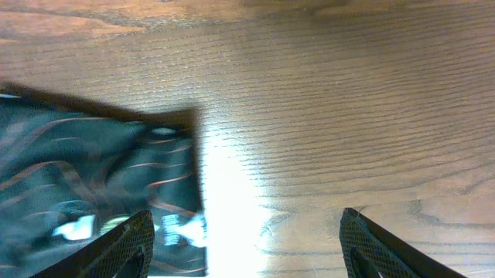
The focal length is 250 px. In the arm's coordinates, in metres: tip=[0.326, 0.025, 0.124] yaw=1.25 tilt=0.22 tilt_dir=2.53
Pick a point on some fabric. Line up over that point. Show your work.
Fabric: pixel (93, 169)
Going straight down, the gripper lands at: (235, 143)
Gap right in the image ~ -0.126 m
Gap up in the image ~ -0.022 m
Image right, in the arm's axes = (cos(yaw), sin(yaw)) = (cos(1.25), sin(1.25)) = (0.315, 0.949)
Image up, in the arm's axes = (-sin(yaw), cos(yaw)) = (-0.949, 0.315)
Move = gap right * image right + gap up * image up = -0.126 * (0.315, 0.949) + (-0.022) * (-0.949, 0.315) = (-0.019, -0.127) m
New position = tip + move = (0.326, 0.025) + (-0.019, -0.127) = (0.307, -0.102) m
Length of the move = sqrt((-0.019)**2 + (-0.127)**2) = 0.128 m
Lined up already (within 0.02 m)? 0.128 >= 0.02, so no
